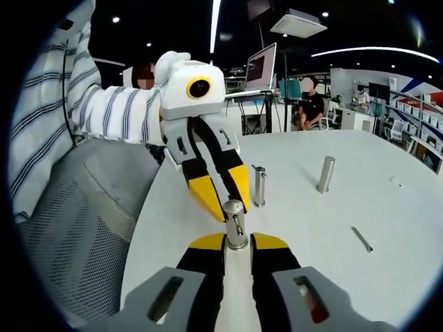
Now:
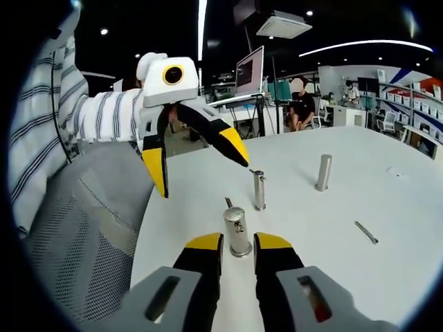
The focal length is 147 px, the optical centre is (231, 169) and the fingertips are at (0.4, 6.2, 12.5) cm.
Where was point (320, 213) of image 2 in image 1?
[319, 215]
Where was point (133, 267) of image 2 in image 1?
[129, 252]
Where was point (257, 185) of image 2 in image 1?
[258, 181]
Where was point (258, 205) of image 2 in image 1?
[257, 201]
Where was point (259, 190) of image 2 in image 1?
[260, 186]
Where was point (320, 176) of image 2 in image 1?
[322, 178]
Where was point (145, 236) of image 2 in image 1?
[143, 224]
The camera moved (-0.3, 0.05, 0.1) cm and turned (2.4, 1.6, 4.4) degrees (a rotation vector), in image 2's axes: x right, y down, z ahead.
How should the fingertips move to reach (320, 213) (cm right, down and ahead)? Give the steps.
In image 1: (319, 215)
Lens distortion: too large to triangulate
Estimated depth ≈ 18.3 cm
Right of the camera ≈ 13.4 cm
Down from the camera ≈ 6.5 cm
From the fingertips = (right, down, depth) - fingertips = (13.4, 6.5, 18.3) - (0.4, 6.2, 12.5) = (13.0, 0.3, 5.8) cm
Is that point where the fingertips would close? no
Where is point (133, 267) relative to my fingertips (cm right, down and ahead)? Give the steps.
In image 1: (129, 252)
Lens distortion: too large to triangulate
Estimated depth ≈ 13.2 cm
Right of the camera ≈ -13.3 cm
Down from the camera ≈ 13.3 cm
From the fingertips = (right, down, depth) - fingertips = (-13.3, 13.3, 13.2) - (0.4, 6.2, 12.5) = (-13.7, 7.1, 0.7) cm
Is that point where the fingertips would close? no
